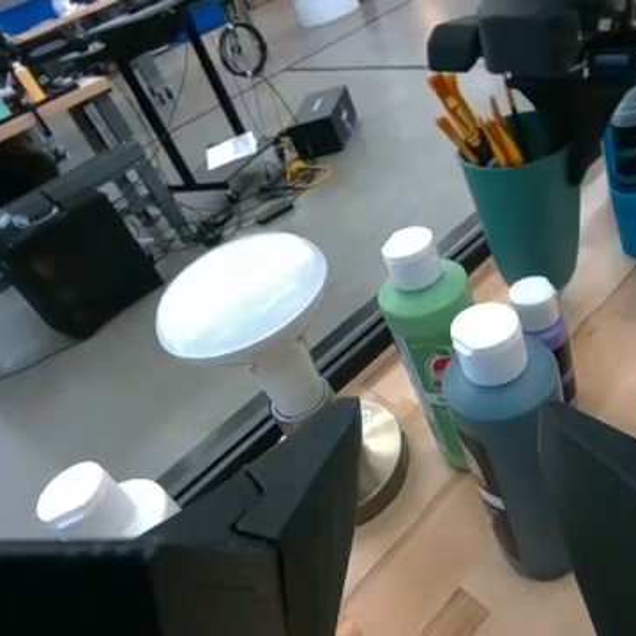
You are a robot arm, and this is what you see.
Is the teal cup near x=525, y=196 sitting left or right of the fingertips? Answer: Going by the photo, right.
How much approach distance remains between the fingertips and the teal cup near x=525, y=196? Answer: The teal cup near x=525, y=196 is 0.288 m ahead.
